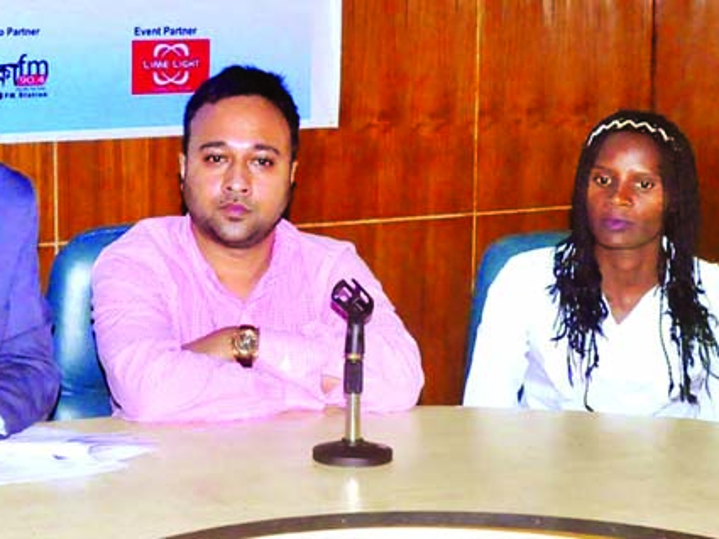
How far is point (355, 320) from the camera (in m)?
3.059
